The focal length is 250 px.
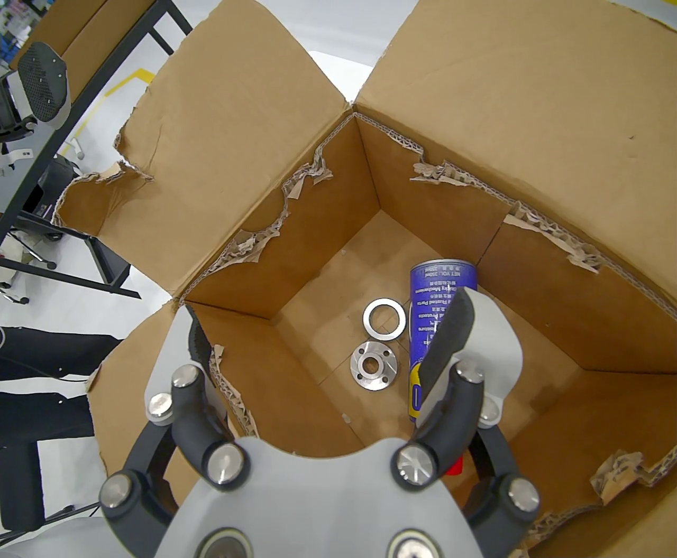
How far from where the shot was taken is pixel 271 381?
257 mm

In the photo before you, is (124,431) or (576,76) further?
(124,431)

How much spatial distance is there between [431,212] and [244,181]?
18.0cm

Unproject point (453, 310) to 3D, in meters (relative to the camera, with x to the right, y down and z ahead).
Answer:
(0.045, 0.010, 0.097)

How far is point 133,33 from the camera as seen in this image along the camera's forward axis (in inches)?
18.86

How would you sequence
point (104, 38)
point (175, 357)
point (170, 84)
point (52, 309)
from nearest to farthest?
point (175, 357) < point (170, 84) < point (104, 38) < point (52, 309)

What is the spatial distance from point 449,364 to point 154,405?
9.4 cm

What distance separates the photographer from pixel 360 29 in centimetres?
132.4

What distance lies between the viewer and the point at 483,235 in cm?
21.5

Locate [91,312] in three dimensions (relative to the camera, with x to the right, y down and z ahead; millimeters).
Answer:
(-1404, 147, 1417)

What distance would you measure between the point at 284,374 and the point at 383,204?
24.4 centimetres

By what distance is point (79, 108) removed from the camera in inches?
19.05

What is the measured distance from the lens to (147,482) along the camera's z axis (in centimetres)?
6.8

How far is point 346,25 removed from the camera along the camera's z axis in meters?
1.367

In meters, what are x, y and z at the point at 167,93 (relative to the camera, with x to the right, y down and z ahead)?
(-0.151, -0.174, 0.213)

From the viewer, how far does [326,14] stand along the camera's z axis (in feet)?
4.754

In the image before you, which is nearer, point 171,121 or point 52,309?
point 171,121

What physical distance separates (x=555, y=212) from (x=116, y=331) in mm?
1763

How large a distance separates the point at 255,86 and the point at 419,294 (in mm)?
246

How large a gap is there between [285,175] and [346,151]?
6.8 cm

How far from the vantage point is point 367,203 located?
1.068ft

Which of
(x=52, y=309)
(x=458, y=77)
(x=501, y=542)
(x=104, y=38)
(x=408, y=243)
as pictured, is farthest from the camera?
(x=52, y=309)

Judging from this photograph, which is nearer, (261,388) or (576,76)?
(576,76)
